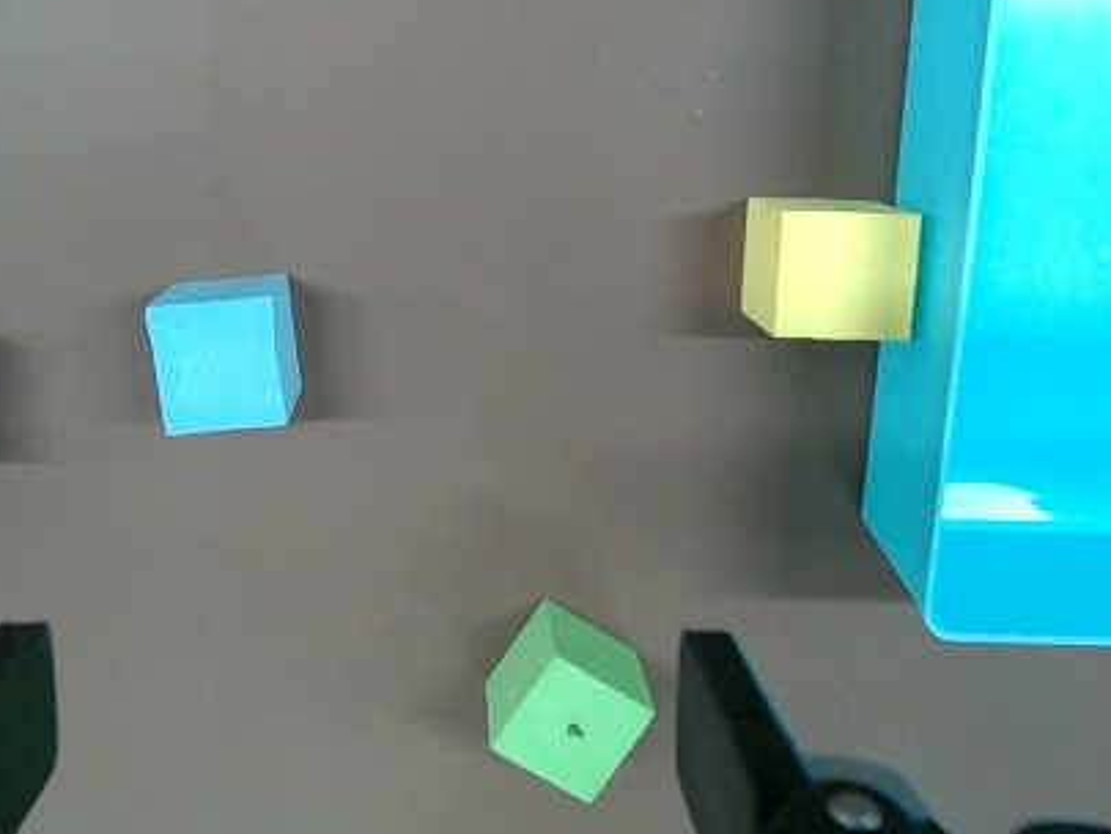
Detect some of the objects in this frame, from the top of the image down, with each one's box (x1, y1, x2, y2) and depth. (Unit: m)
yellow cube: [741, 198, 922, 340], 0.477 m
light blue cube: [145, 274, 302, 436], 0.489 m
green cube: [486, 601, 656, 804], 0.515 m

